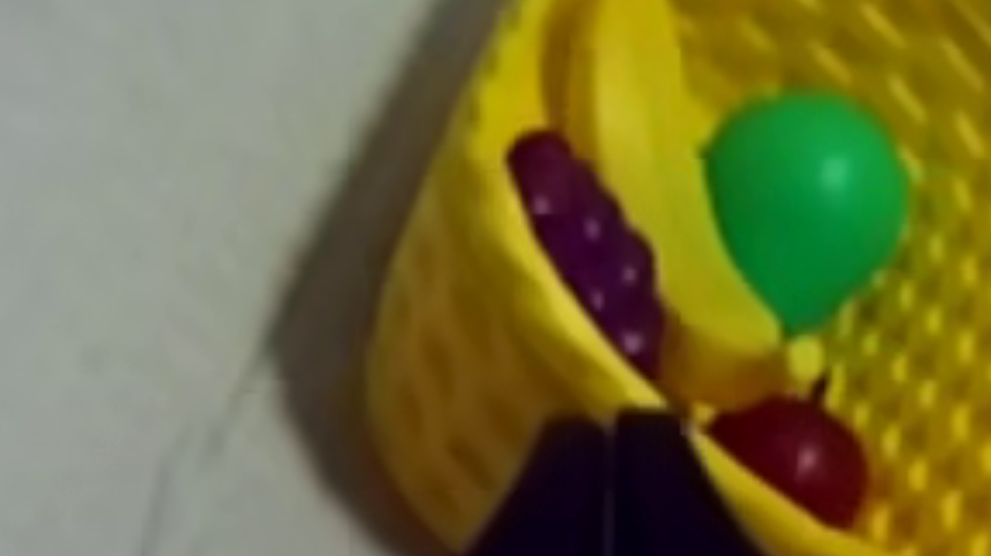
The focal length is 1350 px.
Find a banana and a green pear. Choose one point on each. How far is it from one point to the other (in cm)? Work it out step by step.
Banana: pixel (640, 119), depth ≈ 37.4 cm
Green pear: pixel (806, 198), depth ≈ 38.6 cm
Gap across the image ≈ 5.3 cm
Depth gap = 38.6 - 37.4 = 1.2 cm
Total distance = √(gap across the image² + depth gap²) = √(5.3² + 1.2²) = 5.4 cm
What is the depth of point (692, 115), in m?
0.430
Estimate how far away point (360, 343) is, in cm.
32.2
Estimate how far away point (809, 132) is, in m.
0.392
